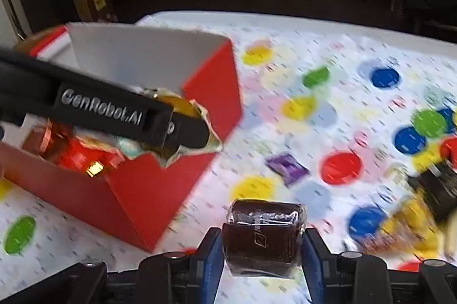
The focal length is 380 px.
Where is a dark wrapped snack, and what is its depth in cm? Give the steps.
Location: (264, 237)
Edges: (261, 276), (265, 200)
Size in the image = sqrt((265 - 261)^2 + (276 - 200)^2) = 76 px
Real size ≈ 2.8 cm
Distance = focal length * real size / size in the image = 380 * 2.8 / 76 = 14.0 cm
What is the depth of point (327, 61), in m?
0.524
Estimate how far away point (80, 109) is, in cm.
11.9
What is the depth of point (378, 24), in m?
2.049
